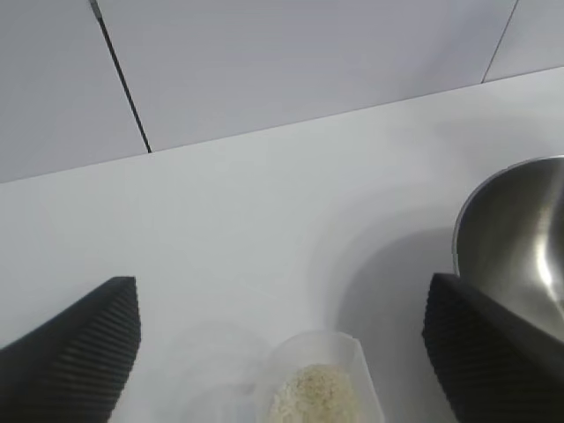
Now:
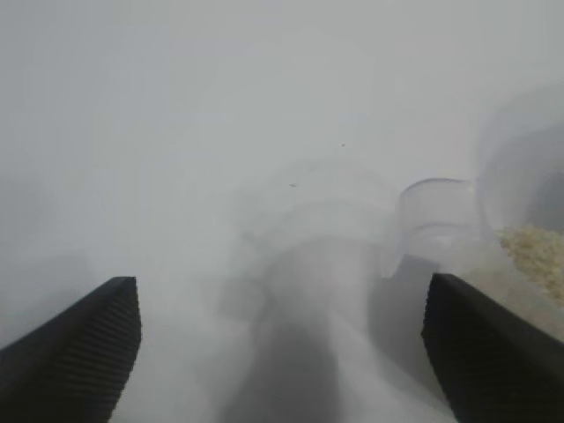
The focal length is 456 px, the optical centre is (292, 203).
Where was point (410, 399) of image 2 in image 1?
out of view
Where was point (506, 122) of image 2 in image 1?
[311, 253]
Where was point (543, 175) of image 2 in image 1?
[337, 292]
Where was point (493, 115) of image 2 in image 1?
[303, 250]
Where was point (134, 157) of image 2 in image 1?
hidden
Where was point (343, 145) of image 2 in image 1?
[206, 308]
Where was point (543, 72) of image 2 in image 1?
[332, 201]
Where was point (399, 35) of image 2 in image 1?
[233, 193]
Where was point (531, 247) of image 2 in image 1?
[312, 379]
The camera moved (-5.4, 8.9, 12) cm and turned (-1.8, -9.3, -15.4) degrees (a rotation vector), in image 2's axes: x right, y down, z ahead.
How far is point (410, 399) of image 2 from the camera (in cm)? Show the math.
Same point in image 1: out of view, so can't triangulate
Estimated depth ≈ 16.8 cm
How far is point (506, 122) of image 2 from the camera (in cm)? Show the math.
Same point in image 1: (311, 253)
Lens distortion: small
Corrected for the turn = (311, 253) rotated by (1.8, 9.3, 15.4) degrees = (373, 253)
Disparity in x = 373 − 506 = -133 px
Pixels from centre = 373 − 292 = 81 px
Depth = (focal length × move right − pixels from centre × move ahead) ÷ disparity = (456 × (-5.4) − 81 × 12) ÷ (-133) = (-2462.4 − 972) ÷ (-133) = -3434.4 ÷ (-133) = 25.8 cm
